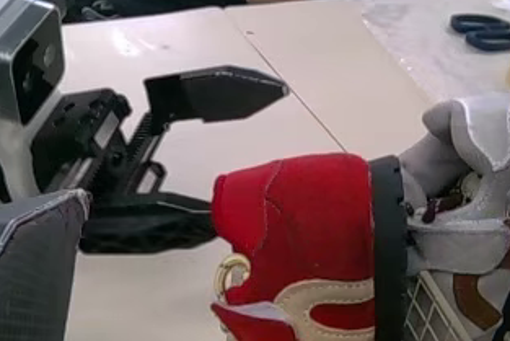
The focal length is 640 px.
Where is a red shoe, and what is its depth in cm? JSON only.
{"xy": [313, 224], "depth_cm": 21.6}
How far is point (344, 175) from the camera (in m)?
0.219
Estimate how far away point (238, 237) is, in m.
0.226
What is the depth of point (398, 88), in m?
0.673
